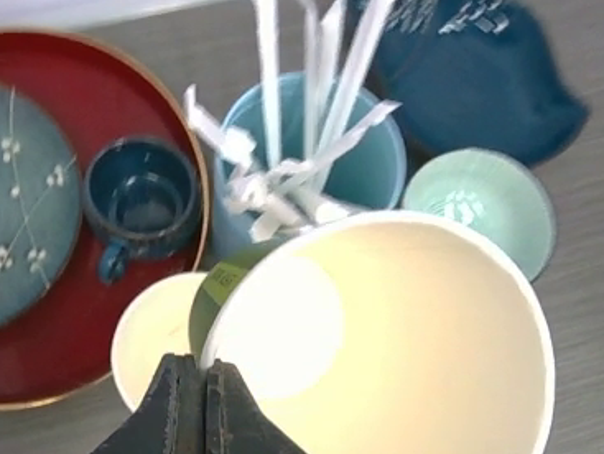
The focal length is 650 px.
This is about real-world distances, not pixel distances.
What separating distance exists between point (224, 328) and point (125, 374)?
216 millimetres

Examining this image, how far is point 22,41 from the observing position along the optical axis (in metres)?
0.513

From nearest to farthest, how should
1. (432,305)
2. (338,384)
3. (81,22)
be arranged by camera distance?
(432,305) → (338,384) → (81,22)

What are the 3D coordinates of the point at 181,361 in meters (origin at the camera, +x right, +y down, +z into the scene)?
(-0.026, 0.029, 0.135)

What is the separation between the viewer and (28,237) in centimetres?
46.4

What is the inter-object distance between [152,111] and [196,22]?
0.095 m

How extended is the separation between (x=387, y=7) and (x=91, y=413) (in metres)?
0.330

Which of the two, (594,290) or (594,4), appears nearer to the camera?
(594,290)

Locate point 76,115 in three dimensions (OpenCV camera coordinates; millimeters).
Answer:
(-183, -90, 515)

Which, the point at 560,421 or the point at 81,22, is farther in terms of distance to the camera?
the point at 81,22

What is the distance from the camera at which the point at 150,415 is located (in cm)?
9.9

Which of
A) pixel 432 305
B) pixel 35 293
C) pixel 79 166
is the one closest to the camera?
pixel 432 305

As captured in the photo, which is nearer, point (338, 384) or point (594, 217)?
point (338, 384)

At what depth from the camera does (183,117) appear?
19.75 inches

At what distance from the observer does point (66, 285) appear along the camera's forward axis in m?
0.468

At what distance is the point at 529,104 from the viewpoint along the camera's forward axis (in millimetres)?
567

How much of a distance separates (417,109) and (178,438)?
0.486 meters

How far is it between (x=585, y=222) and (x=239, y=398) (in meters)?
0.508

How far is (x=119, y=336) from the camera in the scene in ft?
1.085

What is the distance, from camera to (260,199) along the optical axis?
0.300 metres

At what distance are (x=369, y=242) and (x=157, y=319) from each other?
19.5 cm

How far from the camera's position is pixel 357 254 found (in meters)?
0.193

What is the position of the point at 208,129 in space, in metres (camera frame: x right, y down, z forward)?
(-0.044, -0.045, 0.304)
